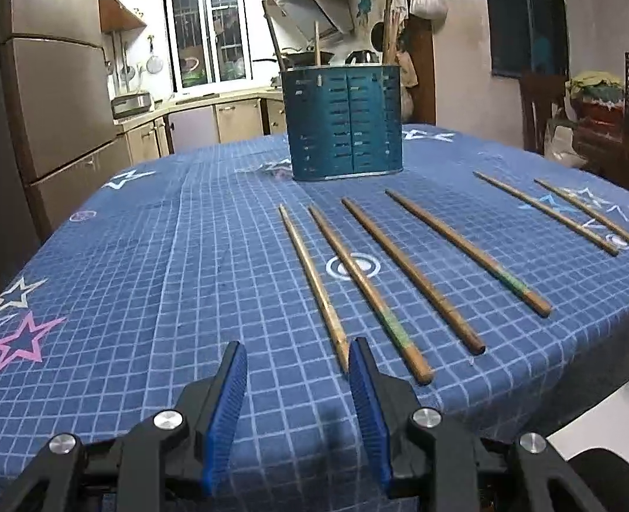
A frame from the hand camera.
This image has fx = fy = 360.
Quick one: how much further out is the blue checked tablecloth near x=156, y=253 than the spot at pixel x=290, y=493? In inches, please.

6.5

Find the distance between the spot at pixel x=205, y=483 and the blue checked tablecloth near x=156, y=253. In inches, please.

10.3

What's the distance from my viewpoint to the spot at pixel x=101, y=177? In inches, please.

36.2

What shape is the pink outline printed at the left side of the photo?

star

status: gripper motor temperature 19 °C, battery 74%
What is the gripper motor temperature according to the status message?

19 °C

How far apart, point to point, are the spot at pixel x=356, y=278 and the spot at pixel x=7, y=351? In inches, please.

9.8

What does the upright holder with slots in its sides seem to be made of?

teal plastic

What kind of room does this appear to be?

a kitchen

